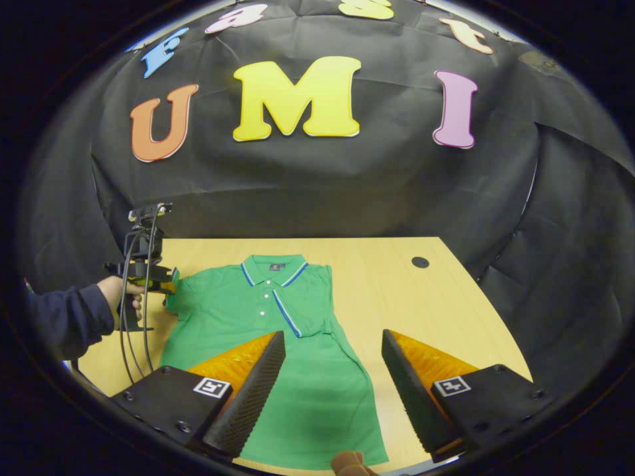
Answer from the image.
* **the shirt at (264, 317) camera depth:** 16in
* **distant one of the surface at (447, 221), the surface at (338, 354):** the surface at (447, 221)
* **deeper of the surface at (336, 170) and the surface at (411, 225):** the surface at (411, 225)
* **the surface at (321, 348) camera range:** 13in
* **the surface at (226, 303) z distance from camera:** 17in
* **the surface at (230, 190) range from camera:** 24in
